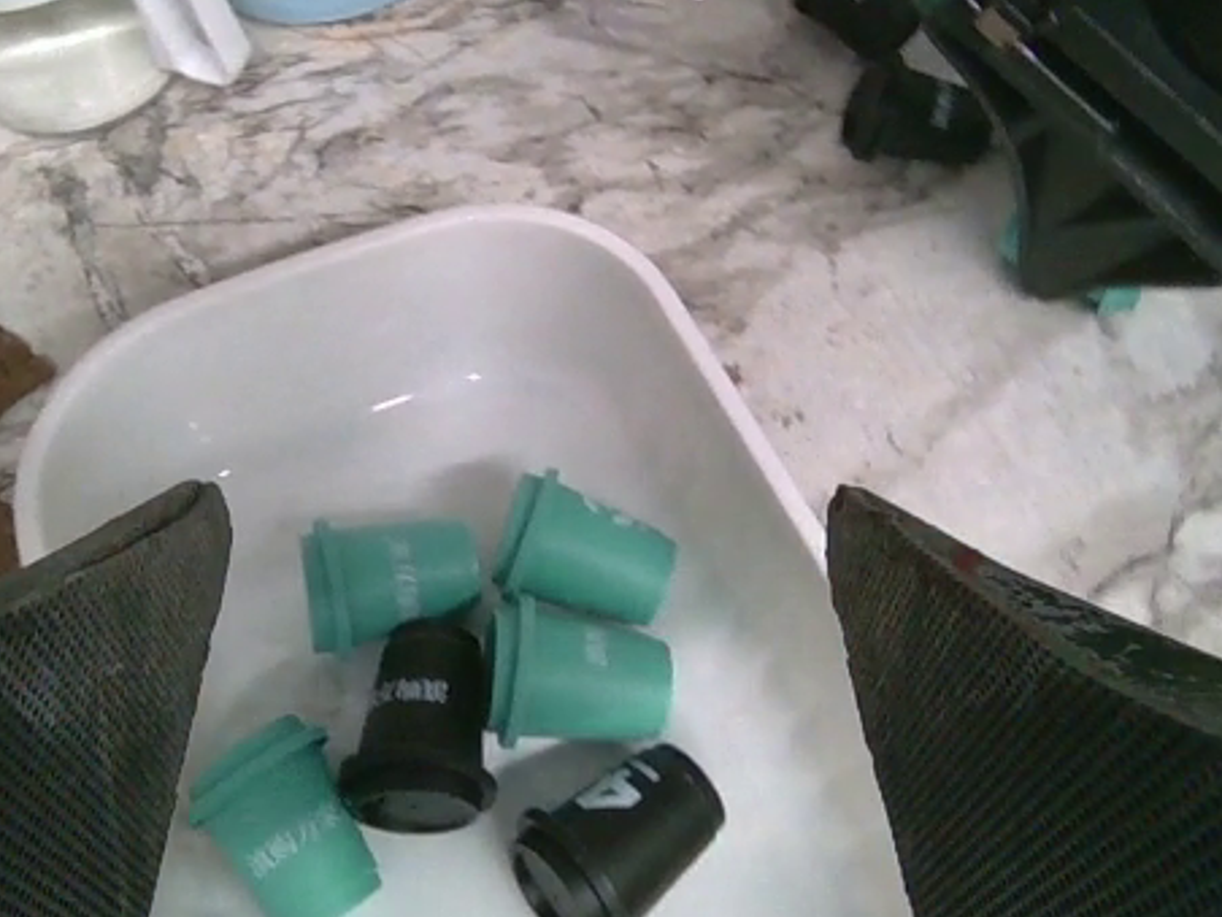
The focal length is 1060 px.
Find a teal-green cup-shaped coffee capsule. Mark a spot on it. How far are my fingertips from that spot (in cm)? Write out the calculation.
Where the fingertips would meet: at (489, 507), depth ≈ 15.0 cm
Teal-green cup-shaped coffee capsule: at (269, 807), depth ≈ 23.2 cm
Ahead = object depth − fingertip depth = 23.2 − 15.0 = 8.2 cm
Right of the fingertips ≈ -5.2 cm
Down from the fingertips ≈ 7.6 cm
Distance = √(ahead² + right² + down²) = √(8.2² + (-5.2)² + 7.6²) = 12.3 cm
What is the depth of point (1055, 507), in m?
0.301
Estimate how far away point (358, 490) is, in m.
0.306
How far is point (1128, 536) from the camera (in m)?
0.296
